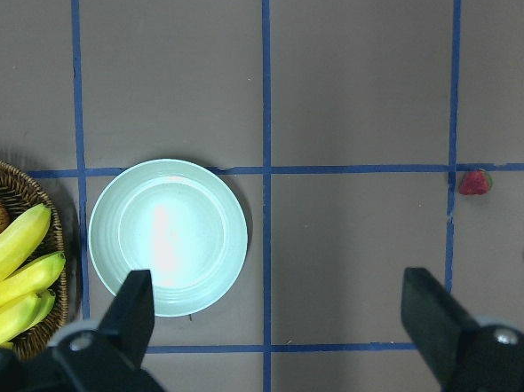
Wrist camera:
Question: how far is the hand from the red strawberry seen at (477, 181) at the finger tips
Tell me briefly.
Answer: 44.4 cm in a straight line.

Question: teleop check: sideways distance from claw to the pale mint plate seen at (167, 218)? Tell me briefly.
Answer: About 12.2 cm to the left, I think.

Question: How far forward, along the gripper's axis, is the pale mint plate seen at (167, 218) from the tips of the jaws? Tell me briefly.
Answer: 36.1 cm forward.

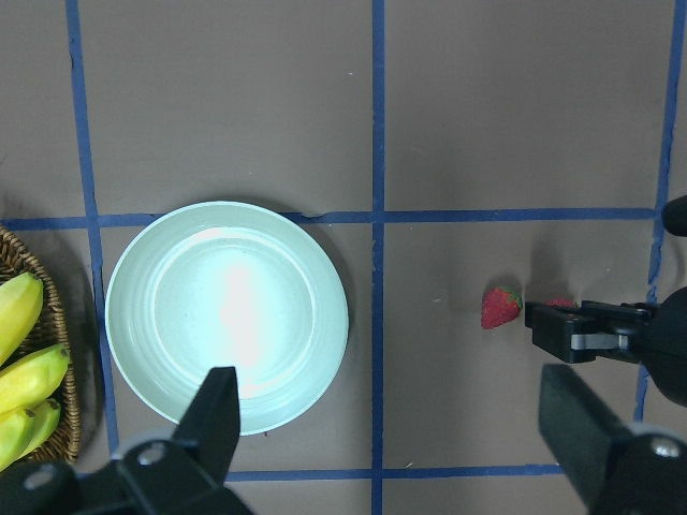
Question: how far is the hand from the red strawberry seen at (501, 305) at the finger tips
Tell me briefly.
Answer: 28.6 cm in a straight line.

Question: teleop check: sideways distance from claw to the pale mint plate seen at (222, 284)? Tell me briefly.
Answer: About 12.7 cm to the left, I think.

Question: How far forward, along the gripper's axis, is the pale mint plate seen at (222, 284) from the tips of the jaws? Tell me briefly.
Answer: 26.0 cm forward.

